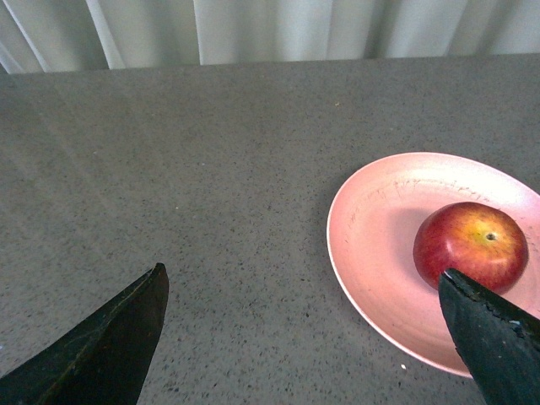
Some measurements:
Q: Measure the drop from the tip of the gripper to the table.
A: around 7.6 in
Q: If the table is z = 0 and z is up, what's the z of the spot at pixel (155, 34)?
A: around 2.3 in
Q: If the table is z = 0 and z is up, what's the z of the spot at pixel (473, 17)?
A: around 2.2 in
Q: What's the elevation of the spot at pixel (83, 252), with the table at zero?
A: around 0.0 in
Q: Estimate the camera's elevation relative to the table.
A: around 11.2 in
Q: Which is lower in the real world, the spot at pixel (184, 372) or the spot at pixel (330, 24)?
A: the spot at pixel (184, 372)
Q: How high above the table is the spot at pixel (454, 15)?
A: around 2.6 in
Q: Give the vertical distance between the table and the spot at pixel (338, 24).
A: around 2.4 in
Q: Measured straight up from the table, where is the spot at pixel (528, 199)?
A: around 0.8 in
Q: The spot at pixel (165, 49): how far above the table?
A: around 1.3 in
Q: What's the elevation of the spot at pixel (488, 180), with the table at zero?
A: around 0.8 in
